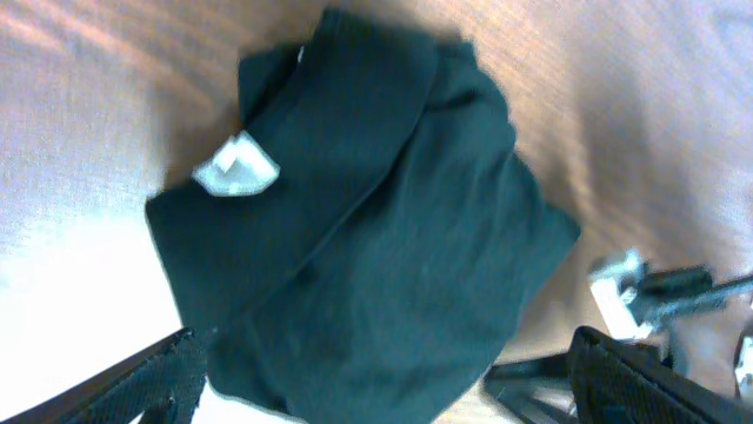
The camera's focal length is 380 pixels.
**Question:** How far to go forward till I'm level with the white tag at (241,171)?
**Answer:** 104 mm

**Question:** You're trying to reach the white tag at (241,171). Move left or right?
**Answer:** left

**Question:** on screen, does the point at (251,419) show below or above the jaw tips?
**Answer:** below

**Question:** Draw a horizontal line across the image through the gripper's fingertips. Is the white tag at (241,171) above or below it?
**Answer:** above

